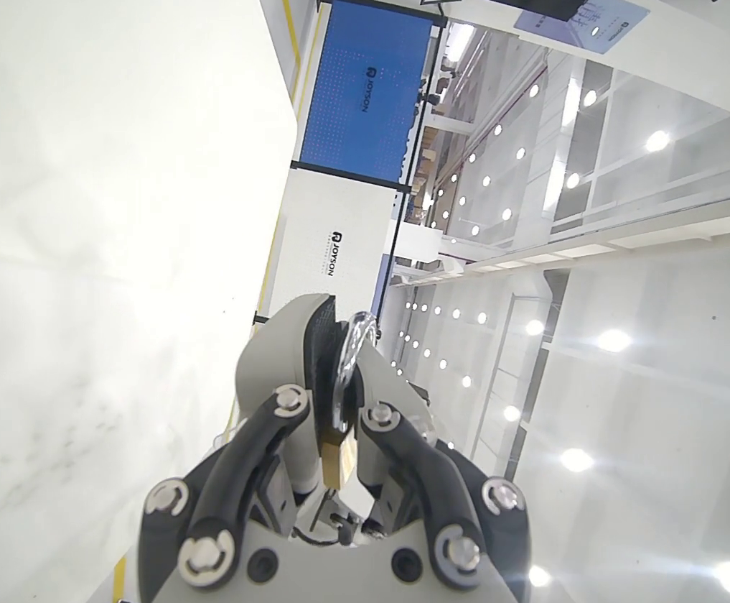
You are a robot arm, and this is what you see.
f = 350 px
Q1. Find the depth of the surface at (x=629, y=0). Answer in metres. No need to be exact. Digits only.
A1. 2.4

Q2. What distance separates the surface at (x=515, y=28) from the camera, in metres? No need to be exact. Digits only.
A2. 3.0

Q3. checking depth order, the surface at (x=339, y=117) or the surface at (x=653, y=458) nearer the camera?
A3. surface at (x=339, y=117)

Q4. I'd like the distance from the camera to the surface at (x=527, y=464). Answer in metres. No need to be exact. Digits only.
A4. 7.2

